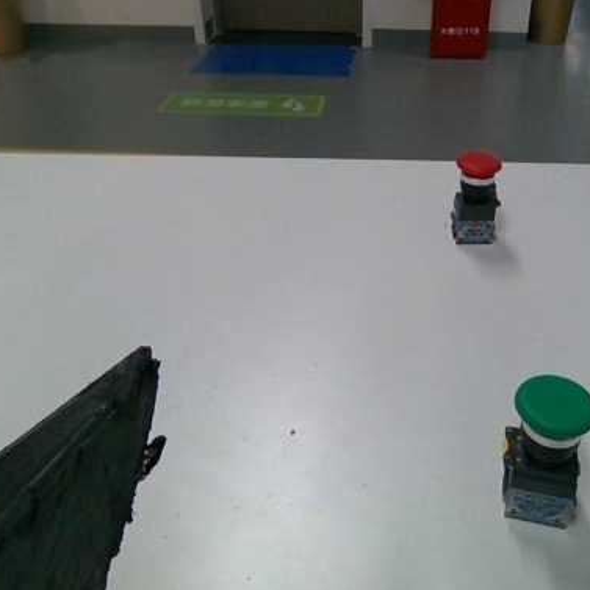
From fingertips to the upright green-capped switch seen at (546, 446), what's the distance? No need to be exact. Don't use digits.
Twenty-one centimetres.
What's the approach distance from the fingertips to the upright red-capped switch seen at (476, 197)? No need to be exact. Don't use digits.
Thirty-nine centimetres.
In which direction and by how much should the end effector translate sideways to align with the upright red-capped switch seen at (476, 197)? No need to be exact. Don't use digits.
Right by nine centimetres.
